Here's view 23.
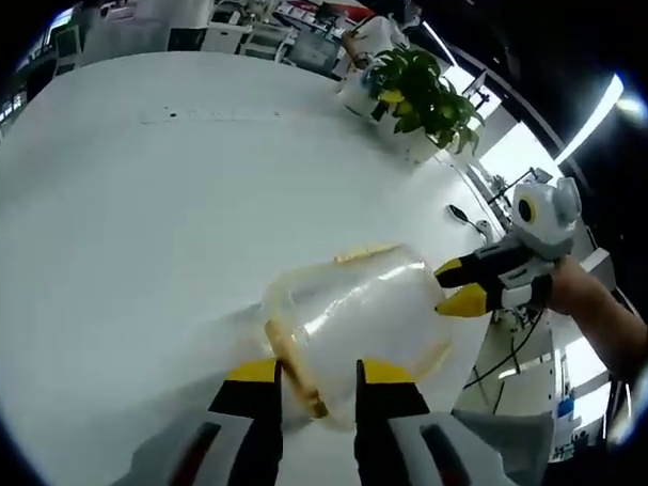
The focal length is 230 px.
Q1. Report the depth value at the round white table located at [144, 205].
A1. It's 6.8 in away.

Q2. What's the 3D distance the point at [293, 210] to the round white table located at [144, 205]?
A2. Around 6.8 in, point to point.

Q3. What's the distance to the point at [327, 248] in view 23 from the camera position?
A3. Somewhere near 10.3 in.

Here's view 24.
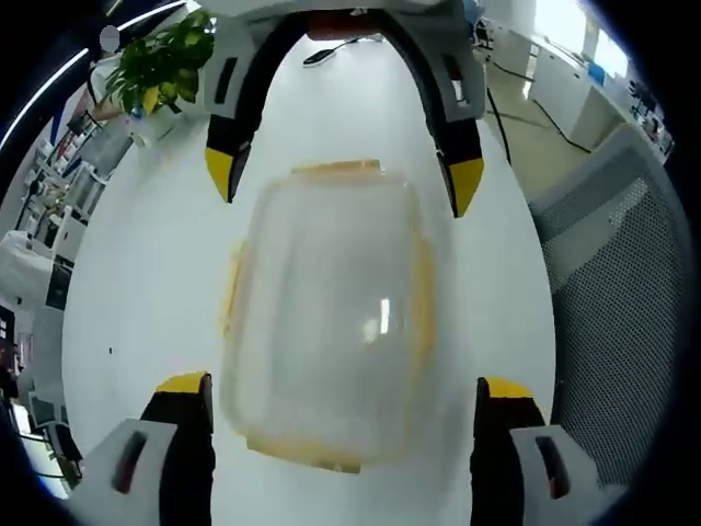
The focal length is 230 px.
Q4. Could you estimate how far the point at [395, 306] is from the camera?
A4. Close to 7.1 in.

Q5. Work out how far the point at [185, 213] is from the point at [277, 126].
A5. ~7.5 in

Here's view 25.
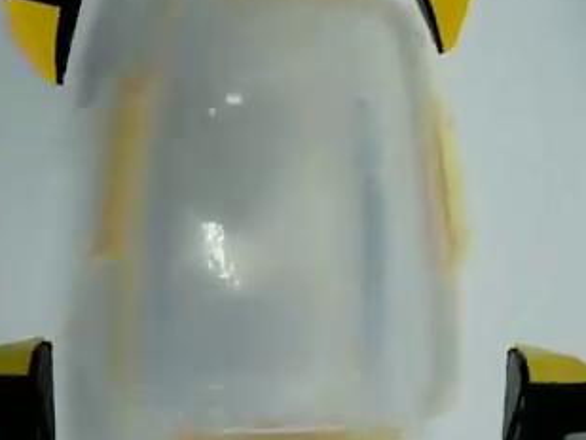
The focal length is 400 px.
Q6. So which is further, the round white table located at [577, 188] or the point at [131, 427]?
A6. The farther one is the round white table located at [577, 188].

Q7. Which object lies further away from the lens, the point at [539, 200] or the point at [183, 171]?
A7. Looks like the point at [539, 200].

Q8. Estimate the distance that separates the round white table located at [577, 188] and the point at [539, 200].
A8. Best guess: 1.9 in.

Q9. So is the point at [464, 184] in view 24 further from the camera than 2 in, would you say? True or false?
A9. true

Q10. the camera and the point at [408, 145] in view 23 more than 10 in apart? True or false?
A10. true

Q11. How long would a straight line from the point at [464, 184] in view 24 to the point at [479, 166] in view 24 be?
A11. It comes to 0.5 in.

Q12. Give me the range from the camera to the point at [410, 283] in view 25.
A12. 7.8 in.

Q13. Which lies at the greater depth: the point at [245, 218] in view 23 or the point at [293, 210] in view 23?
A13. Probably the point at [293, 210] in view 23.

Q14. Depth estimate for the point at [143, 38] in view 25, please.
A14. That's 7.9 in.

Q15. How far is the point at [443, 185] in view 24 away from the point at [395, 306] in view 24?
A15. My estimate is 5.3 in.

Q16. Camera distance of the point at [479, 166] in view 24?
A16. Approximately 4.0 in.

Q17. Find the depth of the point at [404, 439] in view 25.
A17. I'd say 7.1 in.

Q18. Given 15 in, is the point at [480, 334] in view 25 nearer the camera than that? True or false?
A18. true

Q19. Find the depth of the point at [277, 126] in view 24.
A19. Close to 11.8 in.

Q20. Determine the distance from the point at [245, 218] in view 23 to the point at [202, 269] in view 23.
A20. 3.0 in or so.

